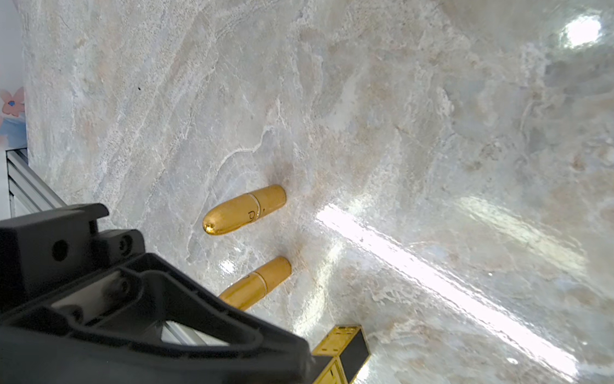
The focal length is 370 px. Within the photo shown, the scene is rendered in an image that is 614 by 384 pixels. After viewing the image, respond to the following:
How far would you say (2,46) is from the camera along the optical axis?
50.6 cm

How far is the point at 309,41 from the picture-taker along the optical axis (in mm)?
240

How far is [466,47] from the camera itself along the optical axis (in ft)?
0.64

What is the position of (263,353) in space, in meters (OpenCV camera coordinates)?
(-0.012, 0.041, 0.099)

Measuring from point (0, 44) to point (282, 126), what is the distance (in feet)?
1.68

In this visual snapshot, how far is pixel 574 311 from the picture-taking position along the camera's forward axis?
0.642ft

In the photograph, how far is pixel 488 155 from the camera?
20.1cm

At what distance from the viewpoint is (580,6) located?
0.560ft

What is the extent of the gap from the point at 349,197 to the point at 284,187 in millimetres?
53

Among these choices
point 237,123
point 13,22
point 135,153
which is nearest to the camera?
point 237,123

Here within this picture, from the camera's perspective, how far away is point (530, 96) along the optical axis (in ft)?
0.61

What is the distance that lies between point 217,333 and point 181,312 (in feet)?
0.06

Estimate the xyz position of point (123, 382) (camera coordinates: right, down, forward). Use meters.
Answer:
(-0.045, 0.044, 0.087)

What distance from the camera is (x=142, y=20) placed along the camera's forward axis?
1.055 feet

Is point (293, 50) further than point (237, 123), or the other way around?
point (237, 123)

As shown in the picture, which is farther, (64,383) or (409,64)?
(409,64)

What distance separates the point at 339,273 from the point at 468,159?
113 millimetres

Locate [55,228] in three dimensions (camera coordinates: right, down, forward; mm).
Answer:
(-86, 12, 119)

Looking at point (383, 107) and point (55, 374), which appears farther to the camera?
point (383, 107)

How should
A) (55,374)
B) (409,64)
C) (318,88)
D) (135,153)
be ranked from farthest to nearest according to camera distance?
(135,153), (318,88), (409,64), (55,374)

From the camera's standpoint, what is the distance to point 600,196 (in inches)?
7.12

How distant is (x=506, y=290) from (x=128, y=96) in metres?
0.35

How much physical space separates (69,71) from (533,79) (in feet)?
1.47
